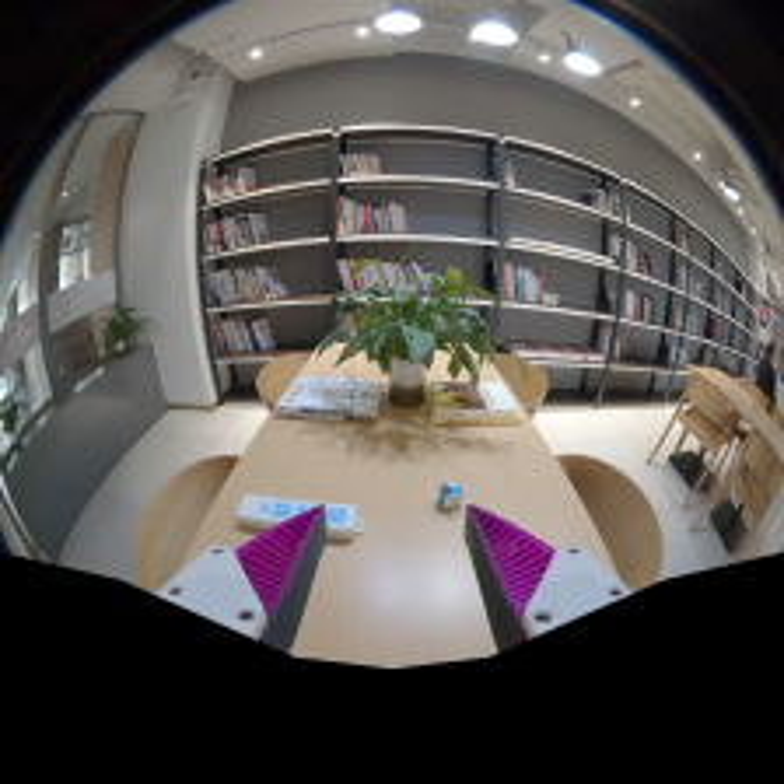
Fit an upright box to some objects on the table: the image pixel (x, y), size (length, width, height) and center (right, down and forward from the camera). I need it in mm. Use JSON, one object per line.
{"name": "small blue toy", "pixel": [449, 495], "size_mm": [35, 22, 46], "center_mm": [94, 179, 471]}

